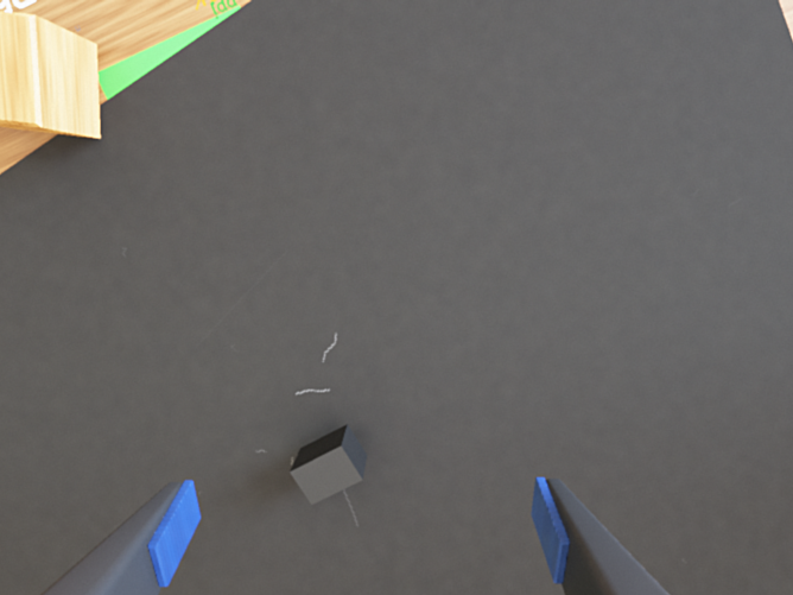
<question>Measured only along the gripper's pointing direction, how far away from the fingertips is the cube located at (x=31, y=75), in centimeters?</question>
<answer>9.0 cm.</answer>
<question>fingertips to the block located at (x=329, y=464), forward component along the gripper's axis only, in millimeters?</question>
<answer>77 mm.</answer>
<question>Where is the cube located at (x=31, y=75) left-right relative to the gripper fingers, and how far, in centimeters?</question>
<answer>12.2 cm left.</answer>
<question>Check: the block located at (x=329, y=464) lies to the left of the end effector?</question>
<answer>Yes.</answer>
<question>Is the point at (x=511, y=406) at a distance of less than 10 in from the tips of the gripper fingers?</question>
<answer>Yes.</answer>
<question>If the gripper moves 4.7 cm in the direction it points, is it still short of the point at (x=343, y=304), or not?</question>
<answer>Yes.</answer>
